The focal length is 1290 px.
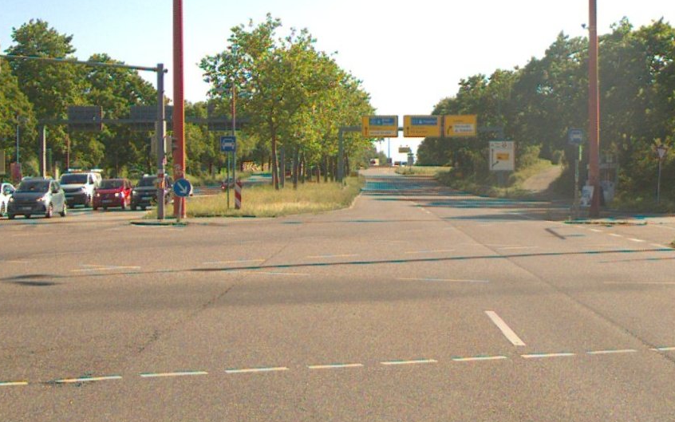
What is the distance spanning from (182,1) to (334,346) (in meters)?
37.2

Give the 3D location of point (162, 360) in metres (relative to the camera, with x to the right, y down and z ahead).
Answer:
(-1.51, 1.23, 11.24)

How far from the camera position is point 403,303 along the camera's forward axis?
16.2 m

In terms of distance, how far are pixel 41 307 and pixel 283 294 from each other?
10.6ft

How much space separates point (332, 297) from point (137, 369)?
6.60 meters

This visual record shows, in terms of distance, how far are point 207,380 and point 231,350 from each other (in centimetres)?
149

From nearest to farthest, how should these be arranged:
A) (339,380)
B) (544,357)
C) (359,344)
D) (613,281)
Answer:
(339,380) → (544,357) → (359,344) → (613,281)

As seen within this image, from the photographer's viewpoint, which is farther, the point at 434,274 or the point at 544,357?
the point at 434,274

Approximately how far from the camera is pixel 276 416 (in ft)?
28.8

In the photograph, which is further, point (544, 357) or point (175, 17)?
point (175, 17)

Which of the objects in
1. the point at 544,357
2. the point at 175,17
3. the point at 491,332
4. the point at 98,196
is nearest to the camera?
the point at 544,357

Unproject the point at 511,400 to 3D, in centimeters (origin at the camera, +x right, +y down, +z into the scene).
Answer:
(125, 130, 927)

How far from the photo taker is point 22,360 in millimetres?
11387

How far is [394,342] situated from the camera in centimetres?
1242

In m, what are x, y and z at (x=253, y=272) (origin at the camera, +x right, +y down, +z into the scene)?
(-1.38, 0.96, 21.26)

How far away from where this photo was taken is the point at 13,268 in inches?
877

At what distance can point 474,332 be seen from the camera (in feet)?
43.5

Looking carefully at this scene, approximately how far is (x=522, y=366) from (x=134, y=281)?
9569mm

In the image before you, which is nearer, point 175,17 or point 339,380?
point 339,380

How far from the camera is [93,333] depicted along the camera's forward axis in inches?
513

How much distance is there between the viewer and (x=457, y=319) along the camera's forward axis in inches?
569

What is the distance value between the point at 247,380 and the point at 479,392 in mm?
1885

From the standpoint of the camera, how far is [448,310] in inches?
605
